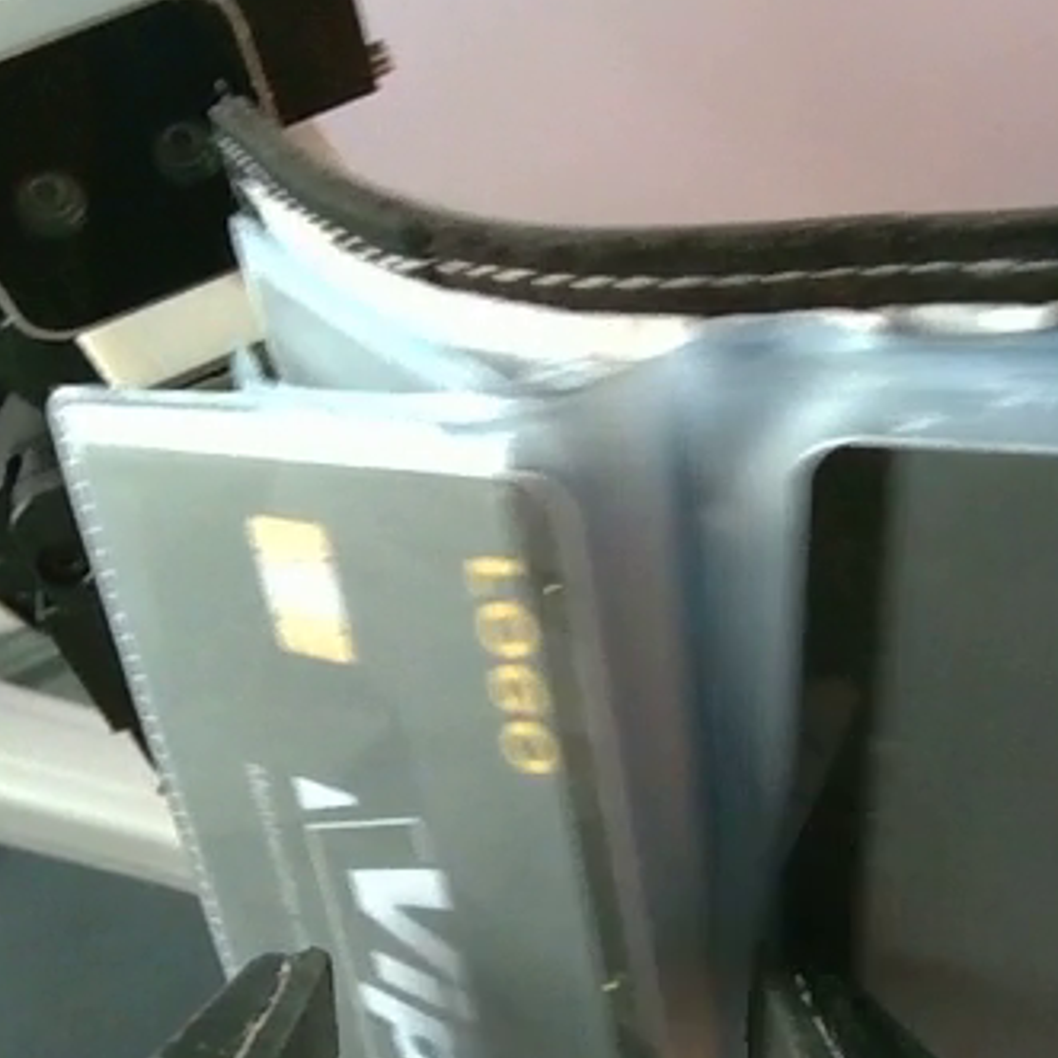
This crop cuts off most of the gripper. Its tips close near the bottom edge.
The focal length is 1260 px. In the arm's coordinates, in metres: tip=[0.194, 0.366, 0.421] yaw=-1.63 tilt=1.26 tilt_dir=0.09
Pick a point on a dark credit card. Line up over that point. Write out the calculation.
Dark credit card: pixel (385, 775)
Spot straight below the gripper: below the picture
Error right in the picture: about -0.005 m
Error up in the picture: about 0.012 m
Picture right, in the arm's axes = (cos(yaw), sin(yaw)) = (cos(-1.63), sin(-1.63)) = (-0.059, -0.998)
Picture up, in the arm's axes = (-sin(yaw), cos(yaw)) = (0.998, -0.059)
Move = error right * picture right + error up * picture up = -0.005 * (-0.059, -0.998) + 0.012 * (0.998, -0.059) = (0.012, 0.004) m
Target = tip + move = (0.194, 0.366) + (0.012, 0.004) = (0.206, 0.370) m
Length of the move = sqrt(0.012^2 + 0.004^2) = 0.013 m
Lined up before moving (within 0.02 m)? 0.013 < 0.02, so yes
